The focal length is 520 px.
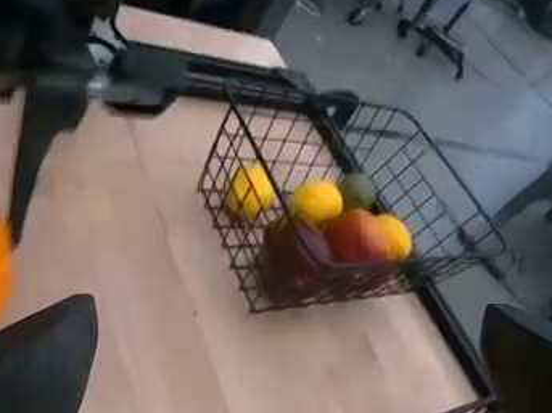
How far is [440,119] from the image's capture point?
11.484 feet

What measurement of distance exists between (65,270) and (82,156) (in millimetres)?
138

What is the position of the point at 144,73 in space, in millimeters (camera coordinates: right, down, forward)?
(-68, -68, 267)

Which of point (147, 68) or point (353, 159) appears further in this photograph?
point (353, 159)

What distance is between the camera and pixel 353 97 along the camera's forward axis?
2.726ft

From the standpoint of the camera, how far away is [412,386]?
1.752ft

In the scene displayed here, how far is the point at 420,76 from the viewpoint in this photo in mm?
3859

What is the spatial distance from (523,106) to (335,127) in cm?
417.1

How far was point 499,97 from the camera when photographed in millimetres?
4330

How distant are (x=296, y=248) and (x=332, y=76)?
8.986 ft

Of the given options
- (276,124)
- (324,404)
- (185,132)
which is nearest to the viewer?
(324,404)

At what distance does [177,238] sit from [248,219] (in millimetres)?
87

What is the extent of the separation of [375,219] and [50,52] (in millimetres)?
403

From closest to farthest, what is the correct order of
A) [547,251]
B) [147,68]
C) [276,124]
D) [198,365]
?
[147,68] → [198,365] → [276,124] → [547,251]

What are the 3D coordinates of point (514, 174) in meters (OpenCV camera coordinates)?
(1.526, -0.204, 3.436)

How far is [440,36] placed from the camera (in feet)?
13.949

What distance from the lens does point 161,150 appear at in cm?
57.2

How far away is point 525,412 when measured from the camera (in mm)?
93

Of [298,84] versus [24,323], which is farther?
[298,84]

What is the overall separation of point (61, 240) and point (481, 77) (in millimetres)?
4525

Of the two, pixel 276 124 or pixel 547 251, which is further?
pixel 547 251

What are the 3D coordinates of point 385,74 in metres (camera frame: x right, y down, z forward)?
(0.718, -0.871, 3.527)

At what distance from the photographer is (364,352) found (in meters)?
0.529
